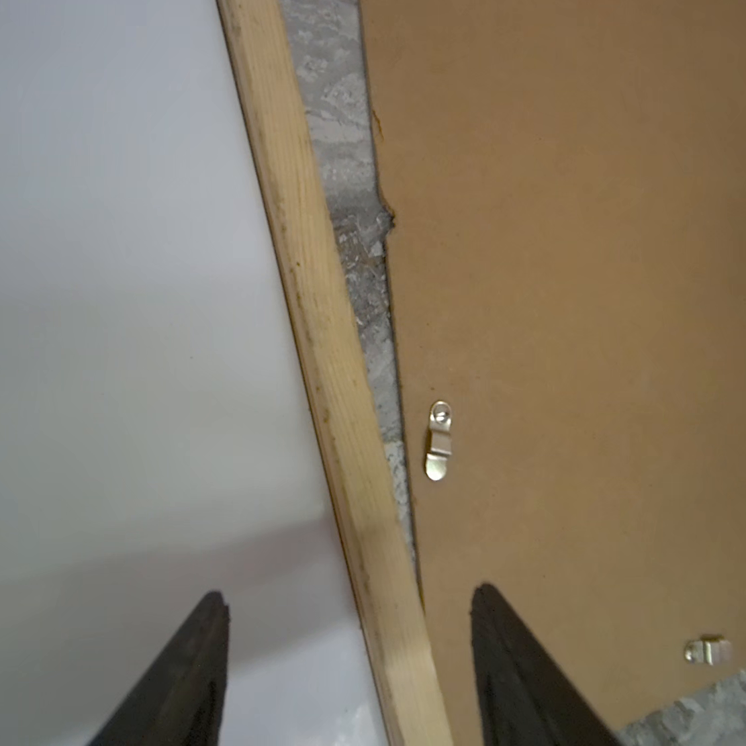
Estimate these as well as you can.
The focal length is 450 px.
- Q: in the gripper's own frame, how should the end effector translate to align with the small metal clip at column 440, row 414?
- right by 0.032 m, then up by 0.004 m
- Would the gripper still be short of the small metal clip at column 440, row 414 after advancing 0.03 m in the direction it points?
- yep
